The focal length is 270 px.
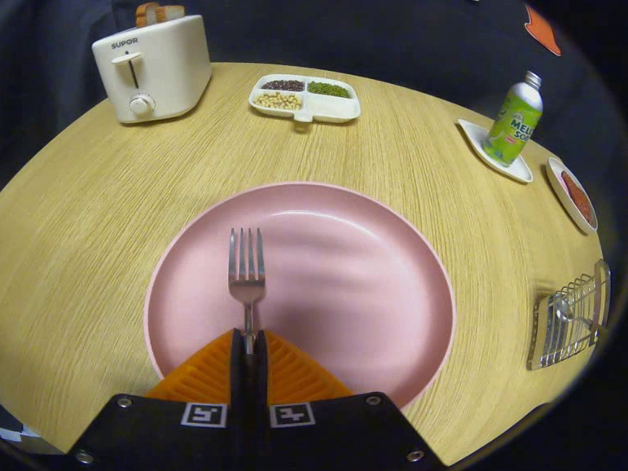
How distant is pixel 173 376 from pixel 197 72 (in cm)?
39.2

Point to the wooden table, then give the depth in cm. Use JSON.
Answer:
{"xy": [64, 248], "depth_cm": 15.9}

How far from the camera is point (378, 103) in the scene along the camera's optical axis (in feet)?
1.29

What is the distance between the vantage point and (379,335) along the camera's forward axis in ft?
0.55

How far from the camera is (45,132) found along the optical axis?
0.42 m

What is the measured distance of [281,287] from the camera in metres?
0.18

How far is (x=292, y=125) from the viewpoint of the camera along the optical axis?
12.22 inches

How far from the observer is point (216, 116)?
0.30m

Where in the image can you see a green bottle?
(514, 121)

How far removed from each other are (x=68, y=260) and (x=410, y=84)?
744 mm

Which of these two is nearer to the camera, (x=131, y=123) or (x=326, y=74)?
(x=131, y=123)

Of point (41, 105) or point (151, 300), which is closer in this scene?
point (151, 300)

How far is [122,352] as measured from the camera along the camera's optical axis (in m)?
0.13

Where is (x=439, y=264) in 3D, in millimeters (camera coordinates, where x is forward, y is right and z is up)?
(180, 93, -24)

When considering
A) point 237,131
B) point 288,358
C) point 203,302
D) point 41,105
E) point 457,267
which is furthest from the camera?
point 41,105

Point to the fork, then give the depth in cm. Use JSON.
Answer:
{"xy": [247, 274], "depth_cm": 17.0}

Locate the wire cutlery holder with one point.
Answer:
(569, 317)

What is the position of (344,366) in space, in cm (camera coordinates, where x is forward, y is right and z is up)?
(15.0, 2.4, -9.4)

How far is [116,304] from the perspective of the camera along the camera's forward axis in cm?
14.6

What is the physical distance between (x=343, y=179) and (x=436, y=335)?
0.18 m

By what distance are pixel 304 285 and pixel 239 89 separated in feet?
1.25

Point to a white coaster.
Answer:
(524, 169)

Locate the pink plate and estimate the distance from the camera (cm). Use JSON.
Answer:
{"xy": [366, 288], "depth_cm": 18.6}
